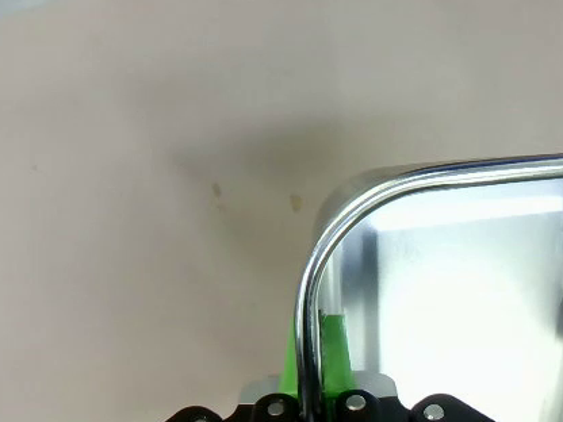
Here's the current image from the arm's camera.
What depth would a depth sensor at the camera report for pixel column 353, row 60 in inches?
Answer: 13.7
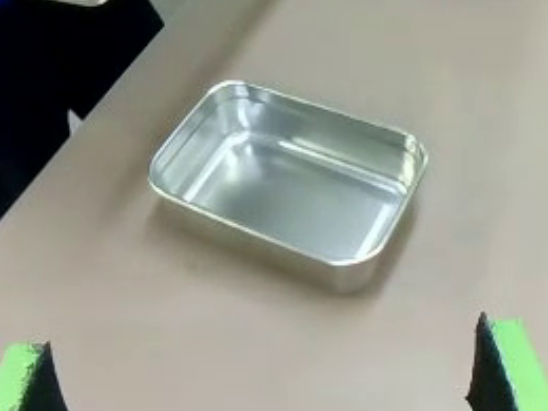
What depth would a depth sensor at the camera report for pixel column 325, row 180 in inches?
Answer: 23.8
